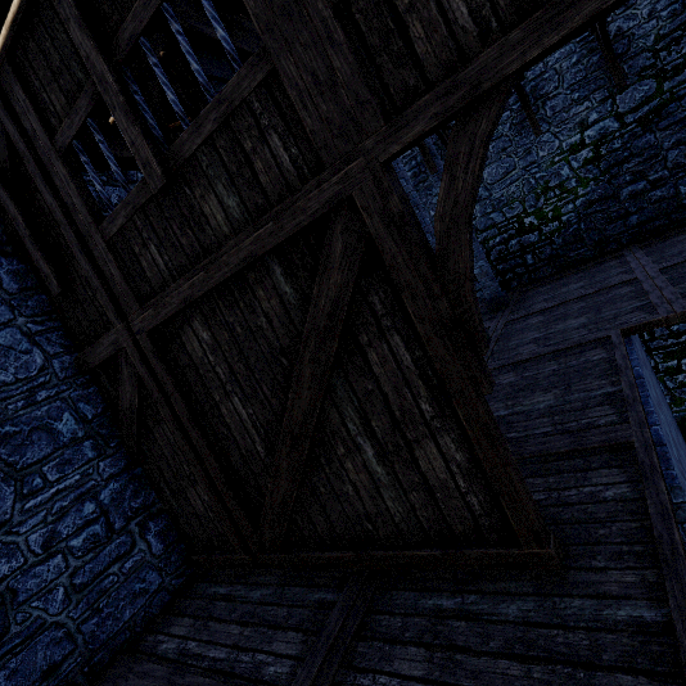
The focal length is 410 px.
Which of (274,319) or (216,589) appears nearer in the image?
(274,319)

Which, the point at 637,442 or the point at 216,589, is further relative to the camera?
the point at 216,589

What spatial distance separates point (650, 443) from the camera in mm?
3734

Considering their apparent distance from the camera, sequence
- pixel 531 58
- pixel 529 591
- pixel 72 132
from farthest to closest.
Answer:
pixel 72 132
pixel 529 591
pixel 531 58

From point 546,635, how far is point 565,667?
0.22 metres

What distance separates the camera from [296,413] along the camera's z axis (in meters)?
3.51

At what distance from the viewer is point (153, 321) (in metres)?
3.97

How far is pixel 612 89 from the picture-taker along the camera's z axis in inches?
429

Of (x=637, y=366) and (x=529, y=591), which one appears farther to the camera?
(x=637, y=366)

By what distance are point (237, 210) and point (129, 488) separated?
3.88 m

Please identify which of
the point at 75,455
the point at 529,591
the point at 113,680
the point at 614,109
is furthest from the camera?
the point at 614,109

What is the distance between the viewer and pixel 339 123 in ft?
8.20

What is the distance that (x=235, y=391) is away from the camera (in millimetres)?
3880

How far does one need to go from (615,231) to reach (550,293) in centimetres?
321

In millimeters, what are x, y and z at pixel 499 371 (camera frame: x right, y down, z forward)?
(2639, 483, 7148)

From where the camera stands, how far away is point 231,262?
128 inches

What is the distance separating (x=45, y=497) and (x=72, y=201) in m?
3.15

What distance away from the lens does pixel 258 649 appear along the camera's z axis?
3.57m

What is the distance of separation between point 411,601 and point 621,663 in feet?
4.69

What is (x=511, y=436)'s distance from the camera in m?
4.98

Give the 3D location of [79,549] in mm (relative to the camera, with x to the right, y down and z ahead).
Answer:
(-2902, 2252, 4438)

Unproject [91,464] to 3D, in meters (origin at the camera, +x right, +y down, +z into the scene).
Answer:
(-2.99, 1.43, 4.78)

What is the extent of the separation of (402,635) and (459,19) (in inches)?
154
